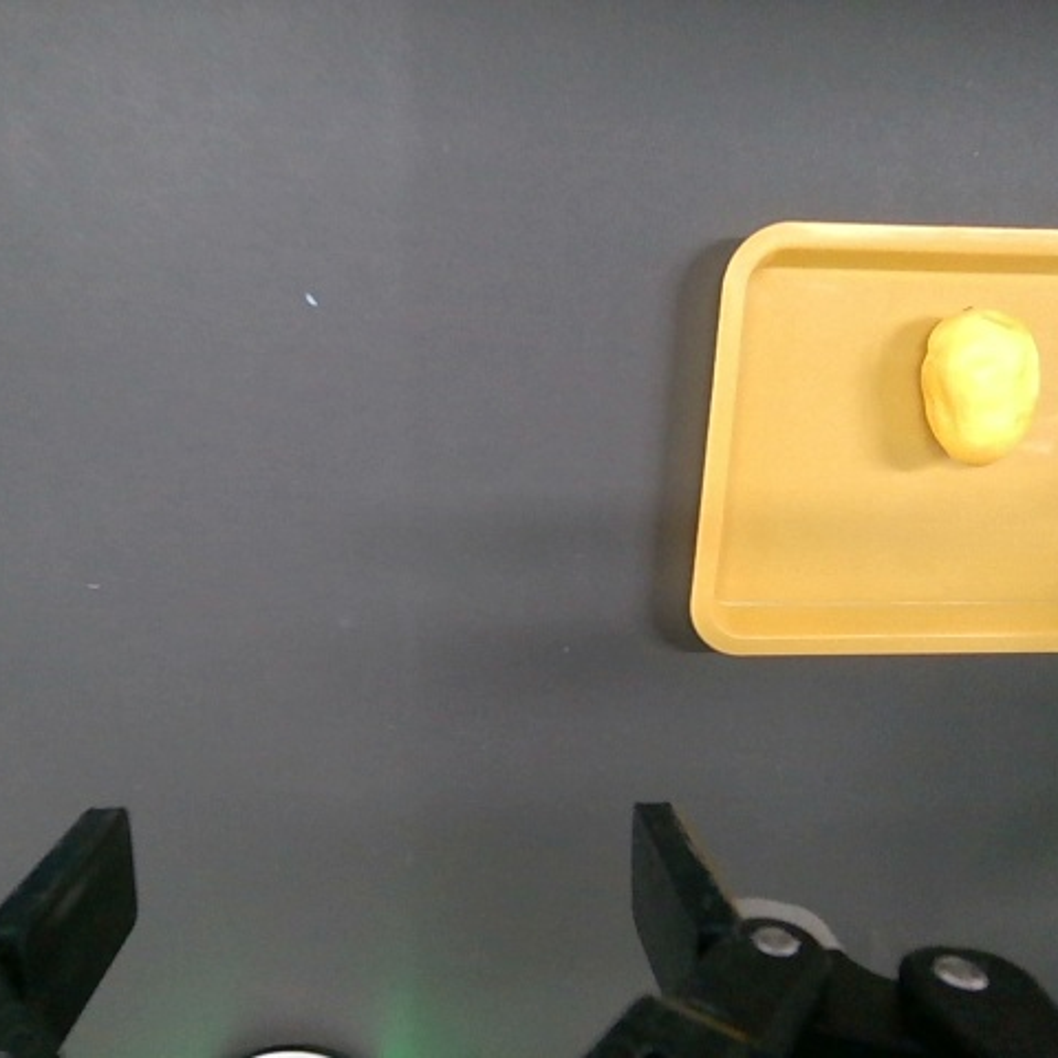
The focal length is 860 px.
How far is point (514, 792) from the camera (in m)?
0.610
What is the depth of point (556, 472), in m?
0.541
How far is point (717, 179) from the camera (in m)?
0.492
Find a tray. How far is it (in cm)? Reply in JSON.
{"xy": [845, 538], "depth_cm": 56.4}
